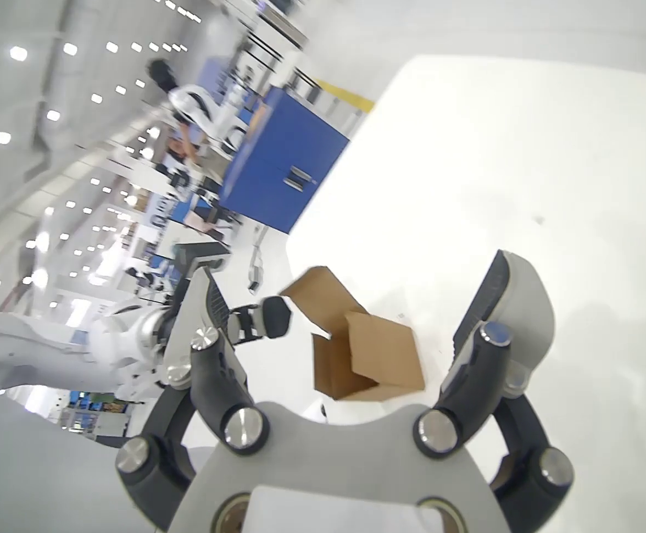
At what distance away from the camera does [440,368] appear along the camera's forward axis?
0.990 feet

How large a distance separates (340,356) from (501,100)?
16.34 inches

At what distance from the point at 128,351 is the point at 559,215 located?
1.743 feet

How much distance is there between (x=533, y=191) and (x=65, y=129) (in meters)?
6.389

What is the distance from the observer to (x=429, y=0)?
1887mm

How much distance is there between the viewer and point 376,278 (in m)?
0.432

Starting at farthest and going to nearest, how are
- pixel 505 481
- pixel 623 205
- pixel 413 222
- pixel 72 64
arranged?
pixel 72 64
pixel 413 222
pixel 623 205
pixel 505 481

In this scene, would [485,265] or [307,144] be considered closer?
[485,265]

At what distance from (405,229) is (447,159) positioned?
12.5 centimetres

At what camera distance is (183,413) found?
8.0cm

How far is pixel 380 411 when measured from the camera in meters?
0.351

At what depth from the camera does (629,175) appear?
0.664 feet

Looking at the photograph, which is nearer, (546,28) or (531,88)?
(531,88)

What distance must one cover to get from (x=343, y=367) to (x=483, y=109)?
0.417 meters

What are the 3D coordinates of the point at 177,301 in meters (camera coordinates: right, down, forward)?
(-0.195, 0.047, 0.367)

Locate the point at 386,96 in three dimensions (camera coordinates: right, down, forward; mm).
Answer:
(159, -407, 585)

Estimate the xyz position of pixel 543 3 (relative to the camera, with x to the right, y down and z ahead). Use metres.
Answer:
(1.123, -1.340, 1.070)

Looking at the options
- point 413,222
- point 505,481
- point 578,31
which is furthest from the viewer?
point 578,31

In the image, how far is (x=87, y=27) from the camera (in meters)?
3.692

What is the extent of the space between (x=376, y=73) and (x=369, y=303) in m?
2.529

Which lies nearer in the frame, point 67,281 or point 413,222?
point 413,222

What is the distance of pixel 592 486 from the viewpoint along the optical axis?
0.175 m

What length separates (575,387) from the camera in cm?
20.2
